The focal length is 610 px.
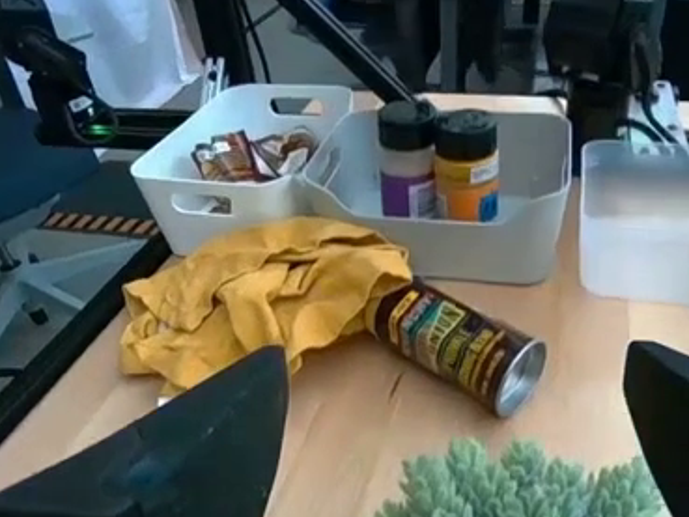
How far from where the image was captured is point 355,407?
1.234 ft

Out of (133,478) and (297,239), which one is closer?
(133,478)

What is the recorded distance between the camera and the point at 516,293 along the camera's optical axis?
1.452 ft

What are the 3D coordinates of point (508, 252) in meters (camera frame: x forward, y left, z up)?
(0.434, -0.119, 0.004)

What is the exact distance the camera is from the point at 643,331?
0.396 m

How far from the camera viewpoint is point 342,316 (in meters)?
0.387

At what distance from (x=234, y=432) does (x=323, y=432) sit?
0.962 ft

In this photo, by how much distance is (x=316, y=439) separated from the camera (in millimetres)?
360

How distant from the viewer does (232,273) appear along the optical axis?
16.41 inches

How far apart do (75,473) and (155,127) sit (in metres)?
0.740

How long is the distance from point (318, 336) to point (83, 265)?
174.3 centimetres

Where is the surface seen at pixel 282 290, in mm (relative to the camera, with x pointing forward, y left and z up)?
(402, 39, -21)

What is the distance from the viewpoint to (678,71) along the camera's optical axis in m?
2.209

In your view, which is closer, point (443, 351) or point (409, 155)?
point (443, 351)

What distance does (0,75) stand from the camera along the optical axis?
1.788 m

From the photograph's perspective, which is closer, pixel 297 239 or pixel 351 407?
pixel 351 407

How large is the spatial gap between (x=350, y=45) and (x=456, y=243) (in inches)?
10.24

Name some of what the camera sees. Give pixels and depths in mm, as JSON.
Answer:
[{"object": "brown tin", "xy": [456, 348], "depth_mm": 352}, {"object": "white bin", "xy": [518, 234], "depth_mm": 421}, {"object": "mustard-yellow cloth", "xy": [266, 301], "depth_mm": 381}]
